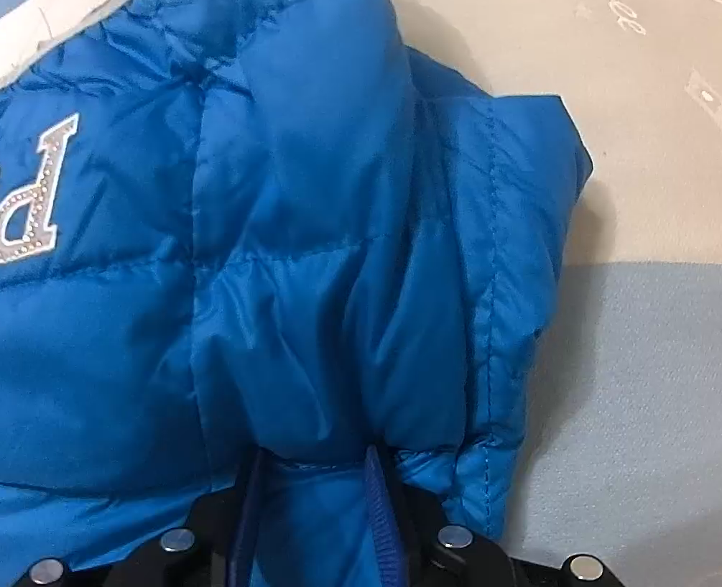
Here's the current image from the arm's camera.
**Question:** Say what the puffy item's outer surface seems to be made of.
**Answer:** Smooth synthetic fabric, possibly nylon or polyester

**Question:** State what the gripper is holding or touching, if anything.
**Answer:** The gripper's fingers appear to be touching the blue quilted garment.

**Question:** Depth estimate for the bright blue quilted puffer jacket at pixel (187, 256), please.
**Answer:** approximately 103 mm

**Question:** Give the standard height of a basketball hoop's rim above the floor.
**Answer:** 10 feet (about 3.05 metres)

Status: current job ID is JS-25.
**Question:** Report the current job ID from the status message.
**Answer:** JS-25

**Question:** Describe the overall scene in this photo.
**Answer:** A bright blue quilted, puffy garment lies on a fabric surface with beige and grey-blue areas. A light-coloured letter with sparkly dots is visible on the garment at the left. Two black gripper fingers with blue pads reach in from the bottom edge.

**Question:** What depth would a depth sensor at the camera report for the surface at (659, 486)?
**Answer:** approximately 103 mm

